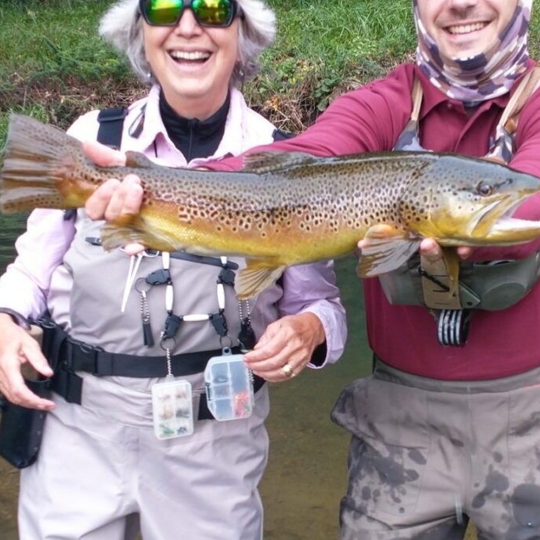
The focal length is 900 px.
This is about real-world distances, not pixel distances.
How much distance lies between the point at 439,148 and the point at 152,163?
931mm

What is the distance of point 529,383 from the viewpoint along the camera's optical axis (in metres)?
2.82

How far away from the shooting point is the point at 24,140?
270 centimetres

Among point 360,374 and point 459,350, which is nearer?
point 459,350

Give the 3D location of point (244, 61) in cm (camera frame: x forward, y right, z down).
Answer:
(334, -9, -78)

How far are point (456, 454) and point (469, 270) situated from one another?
66cm

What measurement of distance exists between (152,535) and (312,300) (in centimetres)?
95

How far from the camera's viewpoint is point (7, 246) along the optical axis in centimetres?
992

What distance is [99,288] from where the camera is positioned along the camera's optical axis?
286 centimetres

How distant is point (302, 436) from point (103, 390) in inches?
111

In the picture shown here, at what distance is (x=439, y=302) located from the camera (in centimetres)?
260

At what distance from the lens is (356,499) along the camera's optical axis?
2.99 meters

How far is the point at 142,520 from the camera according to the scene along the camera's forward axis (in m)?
2.89

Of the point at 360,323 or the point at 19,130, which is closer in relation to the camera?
the point at 19,130

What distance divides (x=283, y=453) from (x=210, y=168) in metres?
2.88

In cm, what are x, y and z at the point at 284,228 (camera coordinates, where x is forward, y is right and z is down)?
(268, 4, -13)

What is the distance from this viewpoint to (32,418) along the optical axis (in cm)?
295

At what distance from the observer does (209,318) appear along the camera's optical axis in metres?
2.88

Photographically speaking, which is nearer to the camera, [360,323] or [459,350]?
[459,350]

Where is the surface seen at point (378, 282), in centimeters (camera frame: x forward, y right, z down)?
(302, 37, 4)

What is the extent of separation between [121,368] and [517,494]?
1297mm
